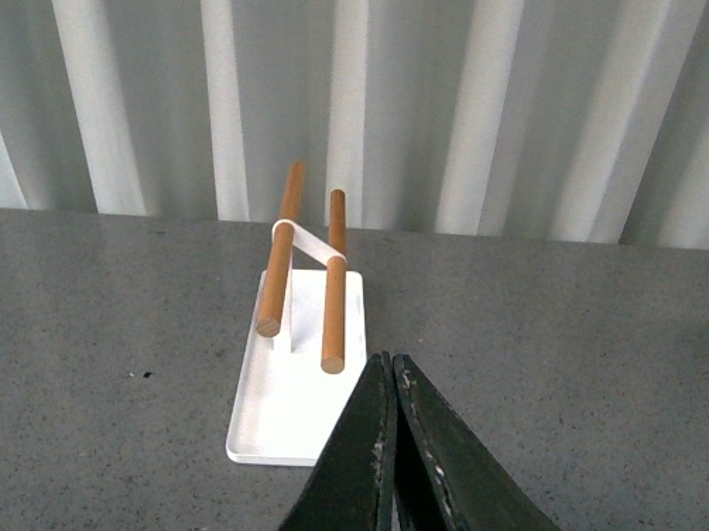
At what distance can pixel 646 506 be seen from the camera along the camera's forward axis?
0.408 m

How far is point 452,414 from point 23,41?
0.733 m

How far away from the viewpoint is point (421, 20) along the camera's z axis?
0.603 metres

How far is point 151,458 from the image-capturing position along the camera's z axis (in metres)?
0.406

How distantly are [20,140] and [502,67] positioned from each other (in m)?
0.576

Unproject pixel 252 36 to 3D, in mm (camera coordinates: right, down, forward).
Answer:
(-110, -246, 595)

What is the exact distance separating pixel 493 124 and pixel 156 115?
0.401 metres

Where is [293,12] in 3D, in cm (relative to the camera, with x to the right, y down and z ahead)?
(-6.7, -27.5, 60.4)

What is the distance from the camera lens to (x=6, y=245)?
2.103 ft

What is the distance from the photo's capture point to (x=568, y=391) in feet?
1.642

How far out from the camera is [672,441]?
462mm

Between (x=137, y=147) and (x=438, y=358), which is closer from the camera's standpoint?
(x=438, y=358)

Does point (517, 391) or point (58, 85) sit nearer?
point (517, 391)

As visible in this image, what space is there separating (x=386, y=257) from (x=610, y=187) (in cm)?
28.5

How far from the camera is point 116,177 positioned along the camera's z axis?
0.689 m

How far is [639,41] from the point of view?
603 millimetres

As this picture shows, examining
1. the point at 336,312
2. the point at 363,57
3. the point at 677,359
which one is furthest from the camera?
the point at 363,57

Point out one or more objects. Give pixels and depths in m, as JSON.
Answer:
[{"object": "desktop", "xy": [50, 362], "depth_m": 0.483}]
